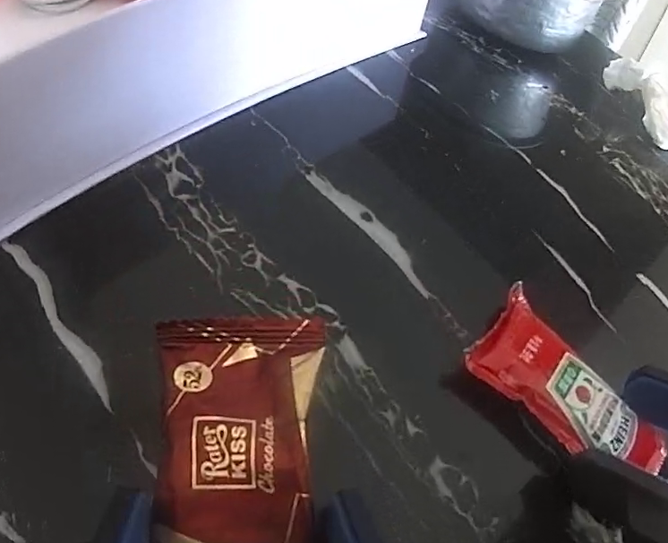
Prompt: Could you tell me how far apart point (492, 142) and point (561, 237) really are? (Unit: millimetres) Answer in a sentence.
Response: I'd say 50 millimeters.

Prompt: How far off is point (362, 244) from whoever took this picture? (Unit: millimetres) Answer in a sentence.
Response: The depth is 173 millimeters.

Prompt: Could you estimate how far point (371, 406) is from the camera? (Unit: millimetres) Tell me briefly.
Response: 142 millimeters or so.

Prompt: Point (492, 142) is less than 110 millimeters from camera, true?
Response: No

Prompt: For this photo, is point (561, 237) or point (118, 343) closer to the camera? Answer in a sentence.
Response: I'd say point (118, 343).

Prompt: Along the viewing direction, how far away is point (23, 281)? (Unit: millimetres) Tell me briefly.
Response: About 144 millimeters.

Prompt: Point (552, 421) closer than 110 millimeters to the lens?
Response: No

